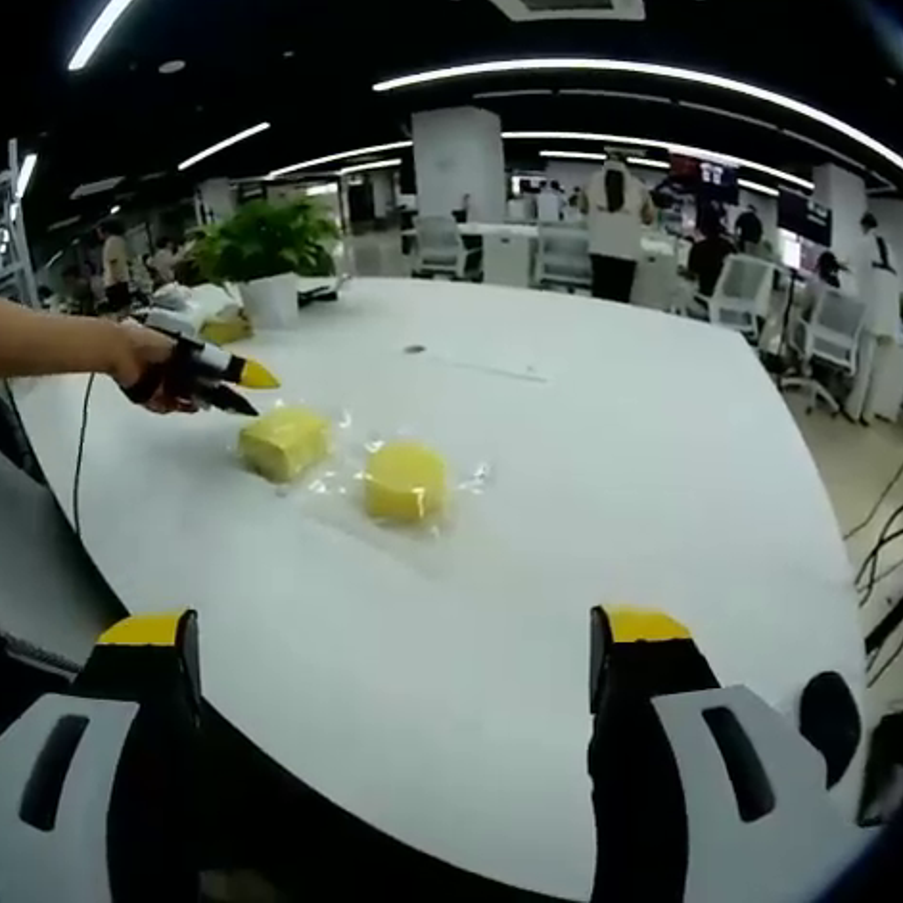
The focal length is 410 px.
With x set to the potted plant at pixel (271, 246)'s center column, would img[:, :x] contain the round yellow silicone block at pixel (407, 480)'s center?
no
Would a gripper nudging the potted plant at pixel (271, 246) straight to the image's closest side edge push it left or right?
left
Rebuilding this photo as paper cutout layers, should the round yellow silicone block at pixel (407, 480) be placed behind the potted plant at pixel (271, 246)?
no
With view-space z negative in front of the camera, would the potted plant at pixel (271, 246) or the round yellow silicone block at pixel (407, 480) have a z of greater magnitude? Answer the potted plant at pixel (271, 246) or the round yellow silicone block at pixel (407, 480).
the potted plant
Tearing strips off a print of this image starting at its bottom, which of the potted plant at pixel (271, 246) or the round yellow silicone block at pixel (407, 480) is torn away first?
the round yellow silicone block
